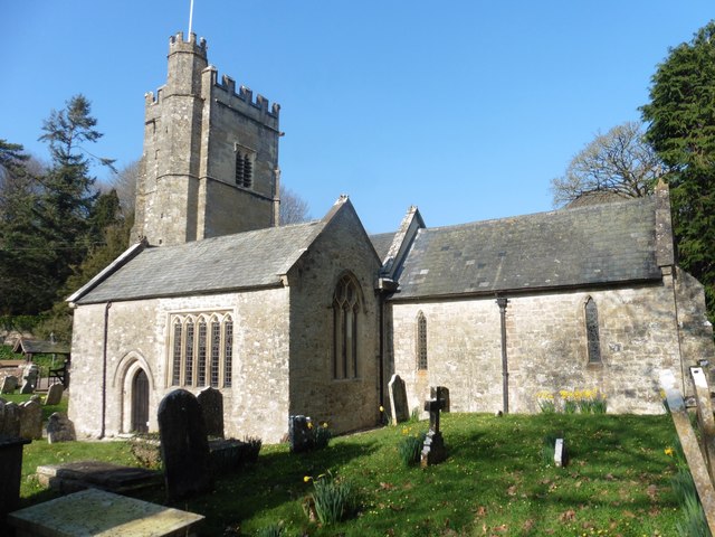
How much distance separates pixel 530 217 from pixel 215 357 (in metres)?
13.1

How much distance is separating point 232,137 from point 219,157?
1.91 metres

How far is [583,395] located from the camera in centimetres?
1482

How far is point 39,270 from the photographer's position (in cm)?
4053

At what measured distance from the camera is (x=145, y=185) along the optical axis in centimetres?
3067

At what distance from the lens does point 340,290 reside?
17.3 m

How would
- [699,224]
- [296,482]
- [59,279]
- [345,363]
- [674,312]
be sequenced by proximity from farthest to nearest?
[59,279] → [699,224] → [345,363] → [674,312] → [296,482]

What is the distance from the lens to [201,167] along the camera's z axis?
92.6ft

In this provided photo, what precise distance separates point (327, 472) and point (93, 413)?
14.1 metres

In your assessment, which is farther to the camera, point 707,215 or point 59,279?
point 59,279

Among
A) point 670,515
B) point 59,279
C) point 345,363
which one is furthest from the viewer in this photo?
point 59,279

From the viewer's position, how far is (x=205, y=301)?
17062 mm

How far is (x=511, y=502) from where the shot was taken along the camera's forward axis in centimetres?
712

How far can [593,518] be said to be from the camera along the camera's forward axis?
20.9 ft

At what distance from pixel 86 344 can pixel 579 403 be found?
723 inches

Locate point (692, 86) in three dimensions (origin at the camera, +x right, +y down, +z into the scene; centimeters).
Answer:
(1615, -876, 2403)

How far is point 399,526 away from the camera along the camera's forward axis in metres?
6.81

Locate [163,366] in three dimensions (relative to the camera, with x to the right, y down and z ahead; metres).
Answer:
(-6.87, 3.47, 17.66)

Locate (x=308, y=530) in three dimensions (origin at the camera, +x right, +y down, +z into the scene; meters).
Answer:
(-0.68, 3.65, 6.94)

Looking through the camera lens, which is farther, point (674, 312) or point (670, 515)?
point (674, 312)

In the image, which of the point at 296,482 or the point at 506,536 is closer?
the point at 506,536

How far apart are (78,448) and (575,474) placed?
1345 centimetres

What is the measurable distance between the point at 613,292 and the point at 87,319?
1964cm
